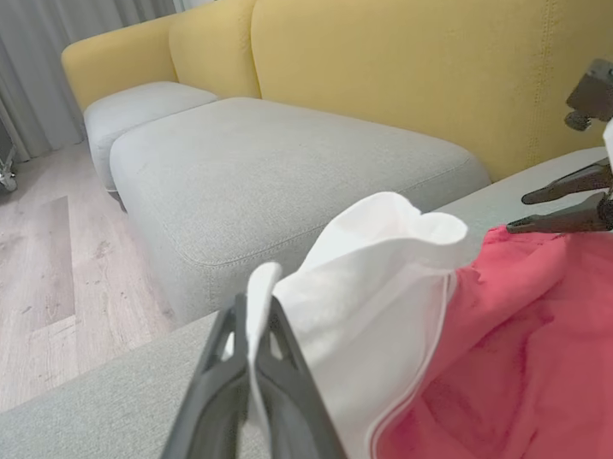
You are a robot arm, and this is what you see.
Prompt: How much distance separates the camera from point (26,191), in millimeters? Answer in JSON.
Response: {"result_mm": 2226}

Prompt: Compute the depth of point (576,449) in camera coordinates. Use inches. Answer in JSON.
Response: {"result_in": 8.8}

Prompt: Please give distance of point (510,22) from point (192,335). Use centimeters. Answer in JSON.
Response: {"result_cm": 66.7}

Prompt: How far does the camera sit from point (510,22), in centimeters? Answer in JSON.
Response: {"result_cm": 70.3}

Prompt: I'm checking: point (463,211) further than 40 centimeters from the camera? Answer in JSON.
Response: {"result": true}

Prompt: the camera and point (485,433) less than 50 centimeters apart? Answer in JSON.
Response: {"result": true}

